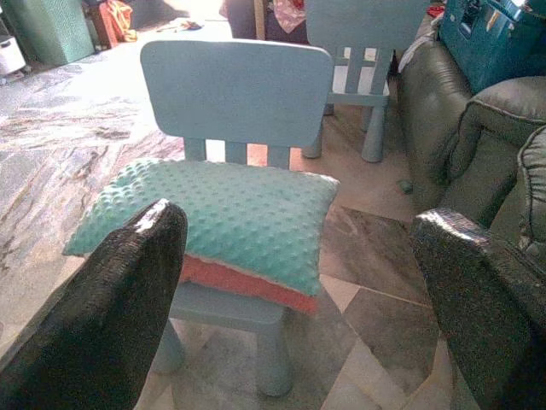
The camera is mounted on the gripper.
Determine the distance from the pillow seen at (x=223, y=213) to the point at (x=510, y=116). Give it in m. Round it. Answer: 0.56
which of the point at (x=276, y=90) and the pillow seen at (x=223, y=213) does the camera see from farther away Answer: point at (x=276, y=90)
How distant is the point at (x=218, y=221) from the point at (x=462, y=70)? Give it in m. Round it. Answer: 0.88
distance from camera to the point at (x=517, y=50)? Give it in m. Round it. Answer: 0.74
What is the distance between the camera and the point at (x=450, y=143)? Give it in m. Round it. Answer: 0.85
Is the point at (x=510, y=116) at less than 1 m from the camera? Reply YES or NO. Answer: YES
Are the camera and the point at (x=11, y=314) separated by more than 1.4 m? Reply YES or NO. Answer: NO
